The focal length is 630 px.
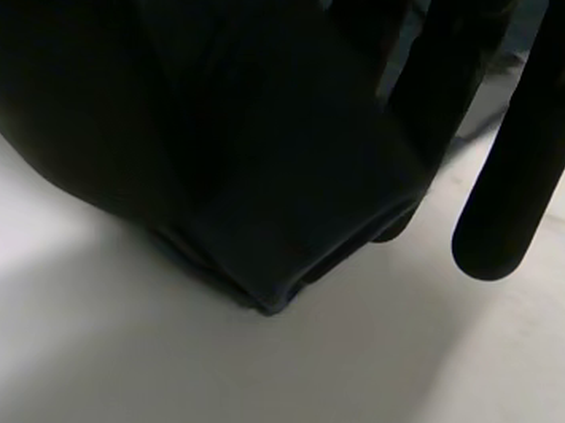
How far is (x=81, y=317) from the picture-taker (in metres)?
0.14

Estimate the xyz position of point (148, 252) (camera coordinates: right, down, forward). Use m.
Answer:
(-0.033, 0.010, 0.156)

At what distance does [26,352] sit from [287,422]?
0.188ft

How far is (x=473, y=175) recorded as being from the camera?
0.751 ft

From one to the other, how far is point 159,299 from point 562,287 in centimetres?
12.8

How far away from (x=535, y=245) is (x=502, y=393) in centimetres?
7.2

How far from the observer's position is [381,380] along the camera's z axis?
0.15 metres

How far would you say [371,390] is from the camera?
14.3cm

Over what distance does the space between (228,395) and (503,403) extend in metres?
0.07

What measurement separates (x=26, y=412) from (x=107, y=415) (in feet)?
0.05

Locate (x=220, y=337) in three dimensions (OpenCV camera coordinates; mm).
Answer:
(-14, 30, 145)

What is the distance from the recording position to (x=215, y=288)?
154 mm

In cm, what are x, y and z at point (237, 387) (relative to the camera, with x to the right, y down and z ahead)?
(-1.0, 3.9, 13.7)

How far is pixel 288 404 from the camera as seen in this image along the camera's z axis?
136 mm

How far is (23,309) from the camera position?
13.9cm

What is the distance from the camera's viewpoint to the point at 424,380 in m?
0.15

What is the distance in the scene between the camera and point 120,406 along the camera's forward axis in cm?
12.6
